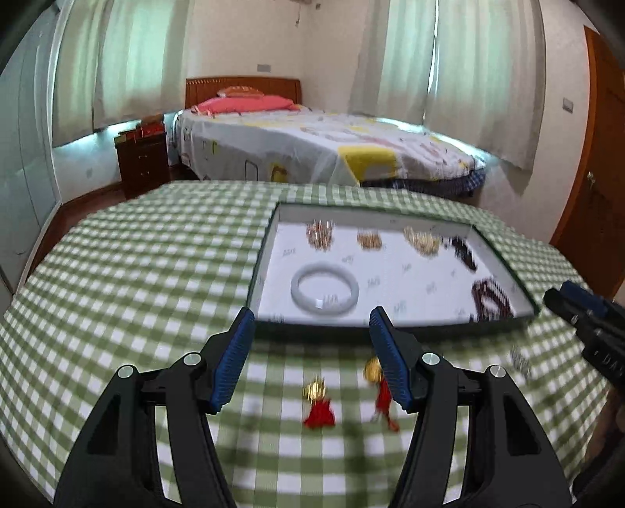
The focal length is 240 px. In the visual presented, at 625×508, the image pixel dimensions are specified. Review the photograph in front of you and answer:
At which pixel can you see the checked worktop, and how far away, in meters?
(137, 274), 0.234 meters

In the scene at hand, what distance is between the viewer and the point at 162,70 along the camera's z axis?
4.434 feet

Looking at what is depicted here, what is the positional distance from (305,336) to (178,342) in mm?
113

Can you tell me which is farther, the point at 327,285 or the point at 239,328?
the point at 327,285

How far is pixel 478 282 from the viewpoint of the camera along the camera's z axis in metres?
0.259

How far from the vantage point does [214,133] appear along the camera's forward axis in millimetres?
1034

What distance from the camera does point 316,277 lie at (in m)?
0.261

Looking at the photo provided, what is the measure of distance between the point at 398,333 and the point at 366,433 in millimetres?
103

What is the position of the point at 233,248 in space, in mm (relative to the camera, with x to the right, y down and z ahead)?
(-102, -5, 295)

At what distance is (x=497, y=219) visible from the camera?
537 mm

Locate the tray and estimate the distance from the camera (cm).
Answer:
(266, 250), 25.7 cm

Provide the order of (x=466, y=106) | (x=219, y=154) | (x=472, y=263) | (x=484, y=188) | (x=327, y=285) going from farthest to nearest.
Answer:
(x=484, y=188) → (x=466, y=106) → (x=219, y=154) → (x=472, y=263) → (x=327, y=285)

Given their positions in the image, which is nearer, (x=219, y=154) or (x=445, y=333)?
(x=445, y=333)

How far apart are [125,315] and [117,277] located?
0.072 meters

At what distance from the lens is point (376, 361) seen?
173 mm

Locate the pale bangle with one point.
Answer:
(324, 289)

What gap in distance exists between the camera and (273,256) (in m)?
0.284

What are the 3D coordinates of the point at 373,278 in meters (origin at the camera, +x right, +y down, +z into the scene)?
(0.068, 0.030, 0.267)

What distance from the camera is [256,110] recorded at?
1.727m

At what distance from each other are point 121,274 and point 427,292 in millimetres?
372
